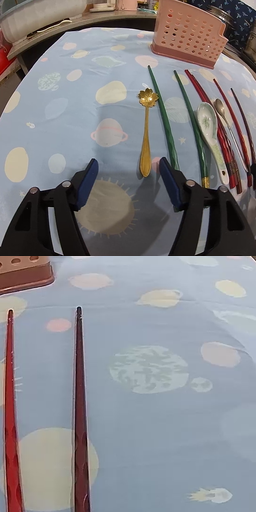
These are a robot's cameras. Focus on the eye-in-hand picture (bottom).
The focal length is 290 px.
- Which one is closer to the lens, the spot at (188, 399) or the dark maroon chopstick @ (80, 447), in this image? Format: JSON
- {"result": "dark maroon chopstick @ (80, 447)"}
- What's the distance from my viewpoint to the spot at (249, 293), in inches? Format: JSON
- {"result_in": 11.6}
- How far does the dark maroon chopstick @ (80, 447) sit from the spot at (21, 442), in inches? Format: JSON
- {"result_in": 1.3}
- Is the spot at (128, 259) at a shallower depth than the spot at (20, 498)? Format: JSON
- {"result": false}
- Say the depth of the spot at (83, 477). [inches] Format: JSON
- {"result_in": 5.2}
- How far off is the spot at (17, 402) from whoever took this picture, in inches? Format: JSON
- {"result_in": 6.7}
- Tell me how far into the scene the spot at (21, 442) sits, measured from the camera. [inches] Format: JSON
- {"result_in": 5.9}
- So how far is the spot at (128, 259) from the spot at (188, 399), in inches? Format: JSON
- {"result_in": 9.5}
